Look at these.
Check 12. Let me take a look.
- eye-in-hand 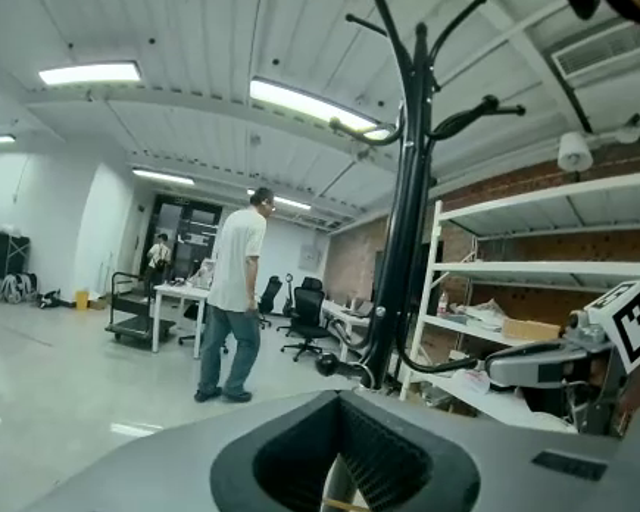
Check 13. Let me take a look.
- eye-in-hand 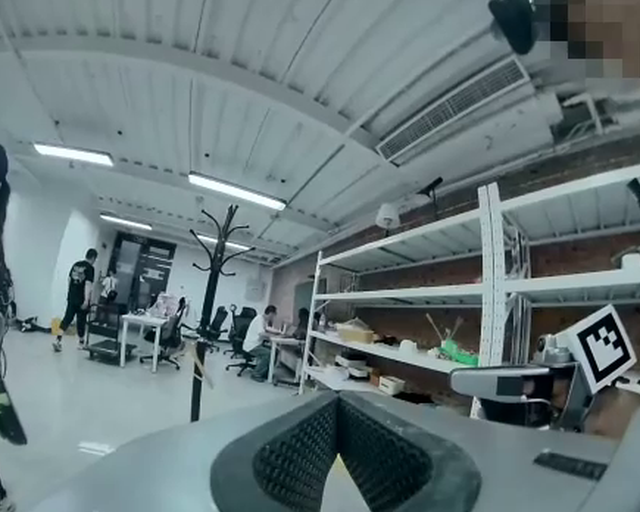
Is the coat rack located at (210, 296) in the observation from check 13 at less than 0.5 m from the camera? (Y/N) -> N
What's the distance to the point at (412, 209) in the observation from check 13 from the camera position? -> 2.44 m
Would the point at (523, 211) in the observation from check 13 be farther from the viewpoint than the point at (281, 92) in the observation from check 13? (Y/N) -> N
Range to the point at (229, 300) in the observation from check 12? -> 1.50 m
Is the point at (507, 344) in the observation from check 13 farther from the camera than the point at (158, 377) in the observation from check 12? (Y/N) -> N
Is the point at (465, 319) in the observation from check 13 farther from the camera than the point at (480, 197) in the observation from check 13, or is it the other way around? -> The point at (465, 319) in the observation from check 13
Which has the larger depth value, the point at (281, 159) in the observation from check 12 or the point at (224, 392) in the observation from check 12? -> The point at (281, 159) in the observation from check 12
